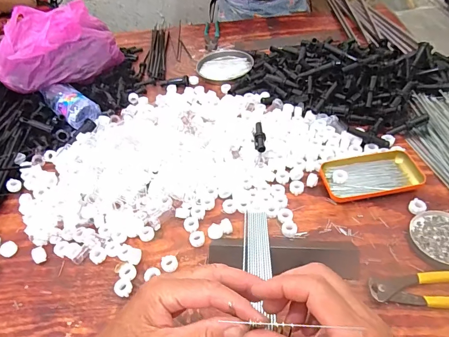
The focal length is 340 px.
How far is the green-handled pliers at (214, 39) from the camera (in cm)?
93.1
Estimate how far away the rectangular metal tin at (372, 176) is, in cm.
53.4
